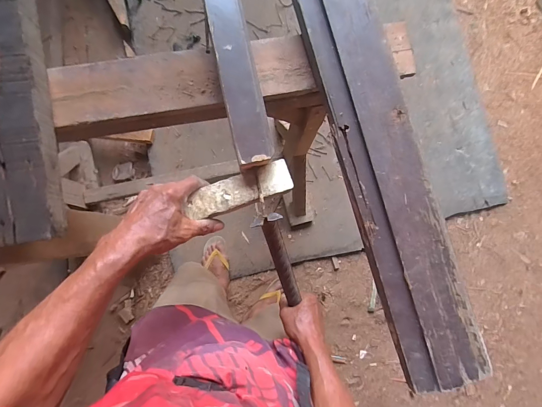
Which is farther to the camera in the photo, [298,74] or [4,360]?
[298,74]

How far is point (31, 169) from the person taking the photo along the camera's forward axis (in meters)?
0.476

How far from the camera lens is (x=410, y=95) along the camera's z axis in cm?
132.2

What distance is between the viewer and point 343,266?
1.282 metres

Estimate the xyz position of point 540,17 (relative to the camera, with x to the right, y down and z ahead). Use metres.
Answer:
(1.117, -0.771, 1.257)

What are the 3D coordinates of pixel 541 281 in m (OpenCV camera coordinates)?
(1.137, 0.327, 1.272)

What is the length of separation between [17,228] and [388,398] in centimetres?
140.4

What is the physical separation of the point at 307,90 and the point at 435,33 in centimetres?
112.7

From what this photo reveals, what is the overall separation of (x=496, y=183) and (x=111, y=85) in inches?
56.02

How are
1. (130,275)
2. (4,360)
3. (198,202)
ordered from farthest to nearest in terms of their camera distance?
(130,275)
(198,202)
(4,360)

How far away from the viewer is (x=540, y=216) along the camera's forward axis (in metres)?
1.275

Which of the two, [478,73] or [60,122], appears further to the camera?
[478,73]

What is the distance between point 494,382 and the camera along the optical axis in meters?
1.283

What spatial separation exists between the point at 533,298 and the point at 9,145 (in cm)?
177.5

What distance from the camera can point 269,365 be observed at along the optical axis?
452mm

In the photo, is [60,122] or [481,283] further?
[481,283]

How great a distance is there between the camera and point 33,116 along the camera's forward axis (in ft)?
1.559

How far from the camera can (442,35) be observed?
51.56 inches

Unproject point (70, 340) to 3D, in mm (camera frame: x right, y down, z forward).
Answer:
(-208, 142, 315)

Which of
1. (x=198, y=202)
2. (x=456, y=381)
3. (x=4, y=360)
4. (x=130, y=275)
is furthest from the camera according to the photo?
(x=130, y=275)

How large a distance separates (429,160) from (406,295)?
97.8cm

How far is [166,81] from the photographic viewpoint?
55.4 cm

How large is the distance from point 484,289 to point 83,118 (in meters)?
1.544
